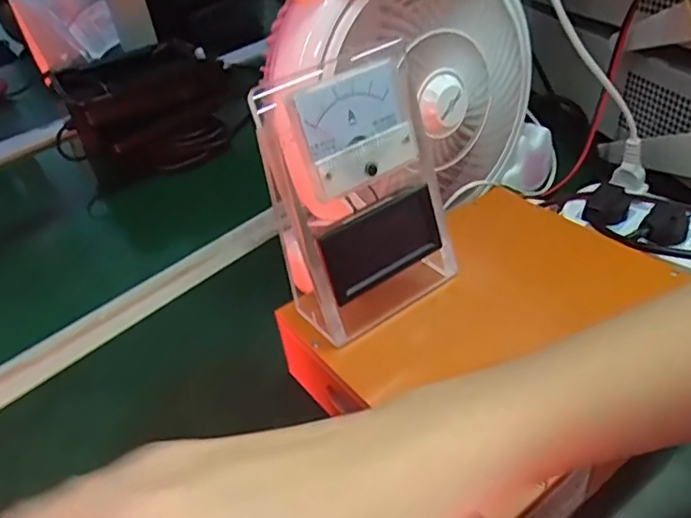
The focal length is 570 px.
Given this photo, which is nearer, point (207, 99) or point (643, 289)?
point (643, 289)

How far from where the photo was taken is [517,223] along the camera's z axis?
41.5 cm

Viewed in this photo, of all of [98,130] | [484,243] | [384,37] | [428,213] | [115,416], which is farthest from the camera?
[98,130]

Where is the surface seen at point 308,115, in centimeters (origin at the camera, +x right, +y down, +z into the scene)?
(-1.8, -6.9, 27.7)

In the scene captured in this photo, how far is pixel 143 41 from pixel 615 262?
0.748 m

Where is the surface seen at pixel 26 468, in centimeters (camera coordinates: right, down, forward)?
(-19.6, 12.9, 35.3)

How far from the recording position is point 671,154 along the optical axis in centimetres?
46.3

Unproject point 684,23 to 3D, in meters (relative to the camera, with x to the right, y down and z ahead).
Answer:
(0.251, -0.174, 0.425)

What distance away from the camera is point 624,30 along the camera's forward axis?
1.610 ft

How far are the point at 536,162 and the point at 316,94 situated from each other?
0.924 ft

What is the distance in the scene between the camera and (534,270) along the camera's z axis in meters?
0.421

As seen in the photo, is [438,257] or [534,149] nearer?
[438,257]

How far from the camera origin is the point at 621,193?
0.440 metres

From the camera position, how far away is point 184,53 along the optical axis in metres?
0.833

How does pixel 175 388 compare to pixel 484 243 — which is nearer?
pixel 175 388

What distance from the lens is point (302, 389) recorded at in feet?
1.227

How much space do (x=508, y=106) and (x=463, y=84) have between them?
0.177ft

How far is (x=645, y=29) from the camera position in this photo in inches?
18.36

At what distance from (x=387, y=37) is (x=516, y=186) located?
16.7 cm

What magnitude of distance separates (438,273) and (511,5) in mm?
210

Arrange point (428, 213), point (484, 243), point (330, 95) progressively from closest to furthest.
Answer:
point (330, 95)
point (428, 213)
point (484, 243)

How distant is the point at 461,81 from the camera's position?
0.406m

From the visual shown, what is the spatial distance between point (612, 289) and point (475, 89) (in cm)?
17.1
